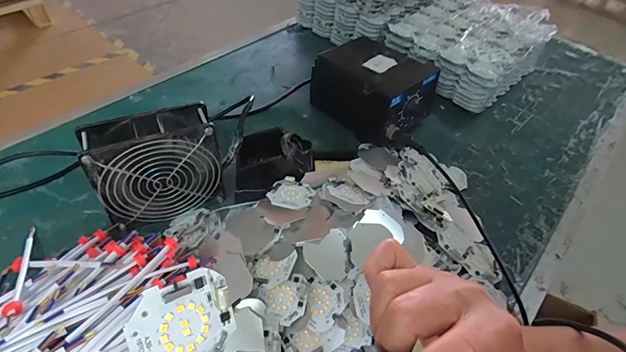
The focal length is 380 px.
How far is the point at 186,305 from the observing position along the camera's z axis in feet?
0.576

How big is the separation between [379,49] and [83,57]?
1.772 m

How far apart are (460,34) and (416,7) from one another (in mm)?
109

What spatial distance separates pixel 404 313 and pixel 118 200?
0.298 m

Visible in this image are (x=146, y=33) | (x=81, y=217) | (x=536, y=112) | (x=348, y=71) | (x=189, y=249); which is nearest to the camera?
(x=189, y=249)

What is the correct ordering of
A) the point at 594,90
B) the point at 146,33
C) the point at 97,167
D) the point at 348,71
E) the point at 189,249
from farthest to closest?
the point at 146,33
the point at 594,90
the point at 348,71
the point at 189,249
the point at 97,167

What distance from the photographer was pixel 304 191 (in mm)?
403

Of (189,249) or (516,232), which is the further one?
(516,232)

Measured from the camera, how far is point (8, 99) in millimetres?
1594

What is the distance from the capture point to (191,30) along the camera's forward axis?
1954 millimetres

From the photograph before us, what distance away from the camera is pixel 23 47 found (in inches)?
71.84

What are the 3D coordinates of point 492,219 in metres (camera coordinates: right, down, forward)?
(0.218, 0.053, 0.457)

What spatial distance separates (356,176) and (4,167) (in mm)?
419

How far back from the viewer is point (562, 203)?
49.3cm

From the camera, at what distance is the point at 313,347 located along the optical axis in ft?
1.105

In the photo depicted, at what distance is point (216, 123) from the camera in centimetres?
52.5

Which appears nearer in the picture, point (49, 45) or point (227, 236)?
point (227, 236)

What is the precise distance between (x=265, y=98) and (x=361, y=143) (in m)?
0.170

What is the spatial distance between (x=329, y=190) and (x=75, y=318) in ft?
0.806

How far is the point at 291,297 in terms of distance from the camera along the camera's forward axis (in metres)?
0.347

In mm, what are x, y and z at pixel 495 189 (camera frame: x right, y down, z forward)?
(241, 17, 497)

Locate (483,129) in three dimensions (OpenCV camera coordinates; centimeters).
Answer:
(25.7, -7.0, 56.8)

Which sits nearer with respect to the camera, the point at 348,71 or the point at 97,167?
the point at 97,167
